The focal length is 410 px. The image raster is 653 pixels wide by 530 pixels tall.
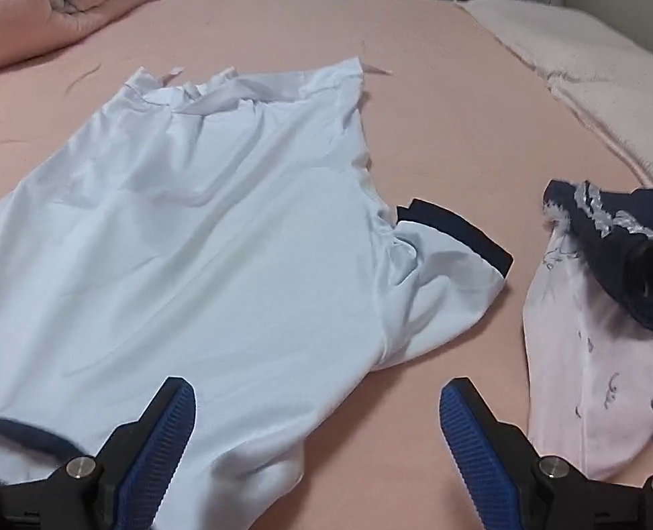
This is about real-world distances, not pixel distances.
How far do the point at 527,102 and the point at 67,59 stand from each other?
867 millimetres

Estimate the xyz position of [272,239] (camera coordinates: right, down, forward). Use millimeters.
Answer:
(-33, -16, 255)

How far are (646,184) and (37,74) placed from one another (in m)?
1.019

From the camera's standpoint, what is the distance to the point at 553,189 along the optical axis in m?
0.319

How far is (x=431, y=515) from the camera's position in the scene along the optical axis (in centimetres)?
15.7

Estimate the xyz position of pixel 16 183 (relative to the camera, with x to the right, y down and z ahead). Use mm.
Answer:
(-321, -87, 341)

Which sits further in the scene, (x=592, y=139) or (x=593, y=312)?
(x=592, y=139)

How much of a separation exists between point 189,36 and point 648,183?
798 millimetres

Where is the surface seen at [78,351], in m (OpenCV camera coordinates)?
(-0.138, 0.048, 0.200)

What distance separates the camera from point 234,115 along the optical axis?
16.51 inches

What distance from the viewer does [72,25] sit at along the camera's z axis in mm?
749

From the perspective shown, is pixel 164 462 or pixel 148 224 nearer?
pixel 164 462

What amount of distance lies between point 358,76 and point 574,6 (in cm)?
114.4

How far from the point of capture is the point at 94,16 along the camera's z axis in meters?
0.829

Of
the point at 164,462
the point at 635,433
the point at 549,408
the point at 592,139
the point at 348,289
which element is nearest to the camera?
the point at 164,462

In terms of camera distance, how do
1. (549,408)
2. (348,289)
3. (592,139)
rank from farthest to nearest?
(592,139), (348,289), (549,408)

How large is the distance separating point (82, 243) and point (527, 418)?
0.298 meters

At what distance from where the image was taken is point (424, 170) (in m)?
0.354

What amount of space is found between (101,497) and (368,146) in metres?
0.361

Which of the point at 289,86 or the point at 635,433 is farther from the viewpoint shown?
the point at 289,86

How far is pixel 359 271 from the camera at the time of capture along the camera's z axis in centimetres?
23.3

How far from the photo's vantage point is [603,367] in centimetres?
16.5

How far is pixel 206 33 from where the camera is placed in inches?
28.20
